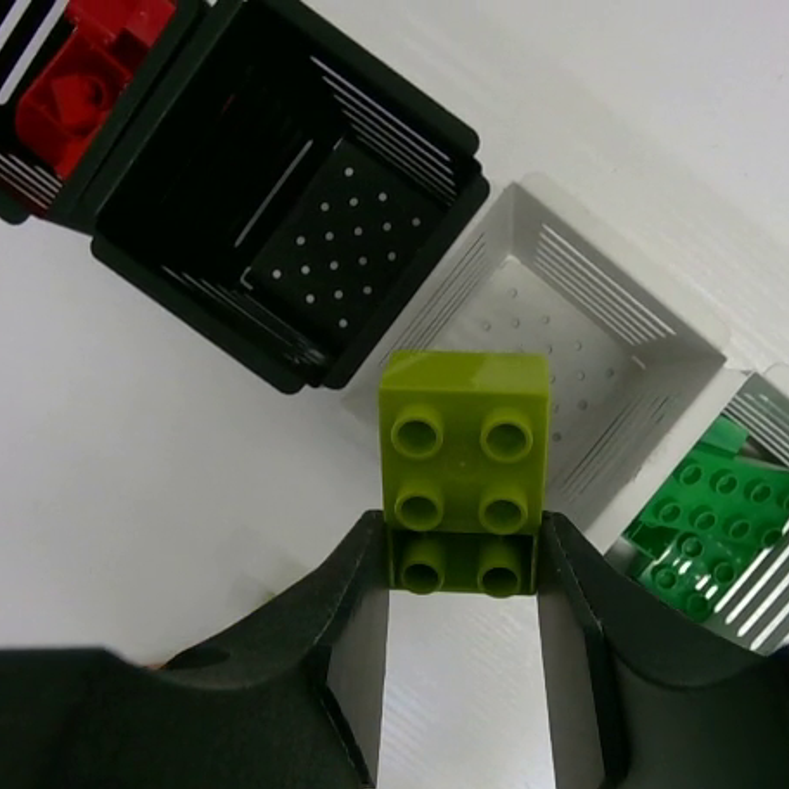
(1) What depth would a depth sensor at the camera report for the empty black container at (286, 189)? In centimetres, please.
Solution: The picture puts the empty black container at (286, 189) at a depth of 27 centimetres.
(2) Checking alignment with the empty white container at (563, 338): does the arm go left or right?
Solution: The side of the gripper that the empty white container at (563, 338) is on is the right.
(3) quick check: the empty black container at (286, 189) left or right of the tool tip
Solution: The empty black container at (286, 189) is positioned to the gripper's left.
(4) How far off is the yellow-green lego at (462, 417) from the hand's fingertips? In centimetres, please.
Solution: The gap between the jaw tips and the yellow-green lego at (462, 417) is about 3 centimetres.
